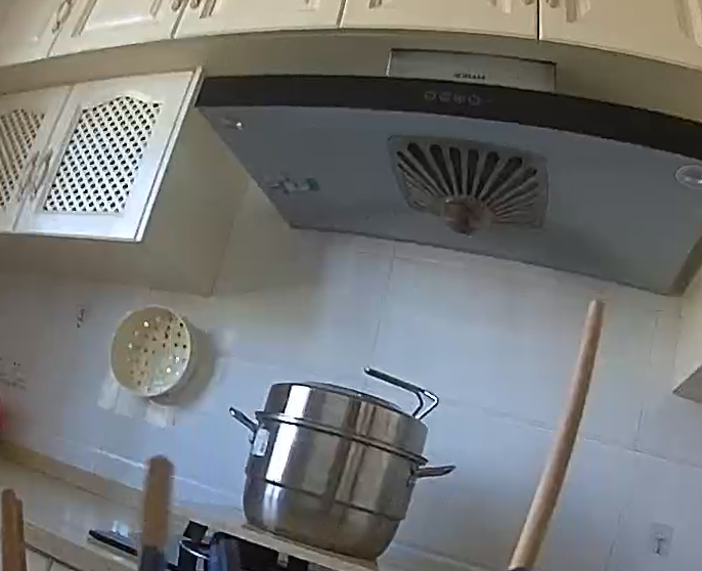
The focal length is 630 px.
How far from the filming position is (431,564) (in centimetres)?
114.3

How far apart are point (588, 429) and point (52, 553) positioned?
3.281ft

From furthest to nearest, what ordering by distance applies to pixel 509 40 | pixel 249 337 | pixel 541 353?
1. pixel 249 337
2. pixel 541 353
3. pixel 509 40

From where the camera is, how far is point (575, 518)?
1.120 meters

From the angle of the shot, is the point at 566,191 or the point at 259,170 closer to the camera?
the point at 566,191

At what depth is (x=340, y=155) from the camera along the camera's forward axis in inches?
45.10

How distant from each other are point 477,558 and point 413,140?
771 mm

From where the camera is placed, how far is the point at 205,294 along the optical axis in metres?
1.482

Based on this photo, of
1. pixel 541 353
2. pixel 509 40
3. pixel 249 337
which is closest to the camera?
pixel 509 40

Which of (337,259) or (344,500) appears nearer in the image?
(344,500)

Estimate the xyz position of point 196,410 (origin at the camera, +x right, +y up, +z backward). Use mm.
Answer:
(-351, -286, -1390)

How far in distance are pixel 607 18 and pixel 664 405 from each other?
0.731m

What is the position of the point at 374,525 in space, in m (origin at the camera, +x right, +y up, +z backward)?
(0.046, -0.362, -0.921)

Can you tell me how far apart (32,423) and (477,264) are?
119.9 cm

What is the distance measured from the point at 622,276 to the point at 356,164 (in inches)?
23.53

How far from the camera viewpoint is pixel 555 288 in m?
1.303

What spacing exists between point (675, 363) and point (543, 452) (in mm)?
345

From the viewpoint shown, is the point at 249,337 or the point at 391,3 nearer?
the point at 391,3

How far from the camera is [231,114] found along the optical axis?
1073 mm

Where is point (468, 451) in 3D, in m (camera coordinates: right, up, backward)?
(0.243, -0.318, -1.217)

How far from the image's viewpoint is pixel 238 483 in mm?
1300

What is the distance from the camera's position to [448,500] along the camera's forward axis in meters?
1.187

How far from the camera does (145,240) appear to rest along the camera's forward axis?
4.061ft
